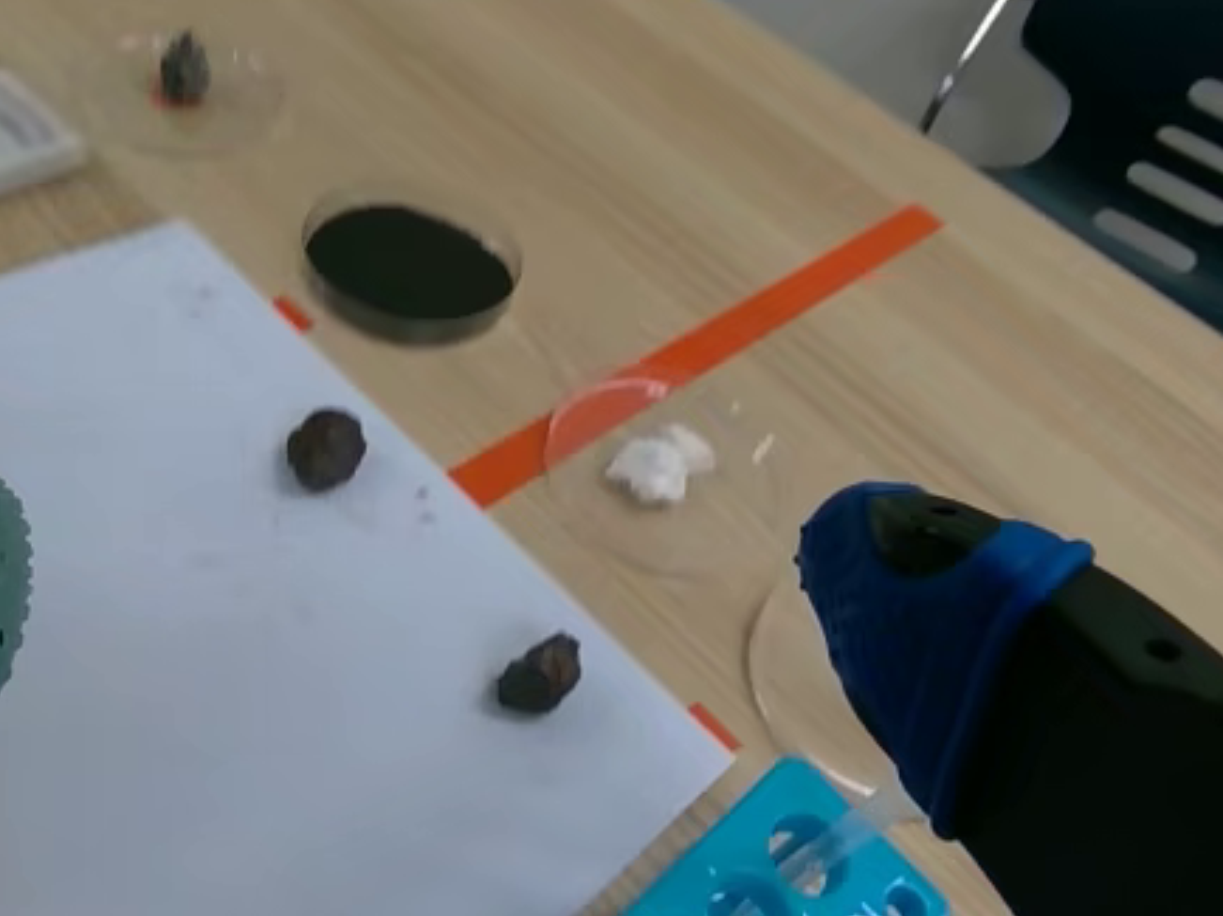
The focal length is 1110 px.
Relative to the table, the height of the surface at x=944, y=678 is 226 millimeters.
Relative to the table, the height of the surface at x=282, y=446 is 0 millimeters.
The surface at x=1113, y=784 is 235 millimeters above the table.
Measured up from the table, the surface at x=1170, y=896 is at 235 millimeters.
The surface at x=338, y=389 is 0 millimeters above the table.
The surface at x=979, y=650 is 230 millimeters above the table.
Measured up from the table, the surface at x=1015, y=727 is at 228 millimeters.
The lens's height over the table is 298 millimeters.
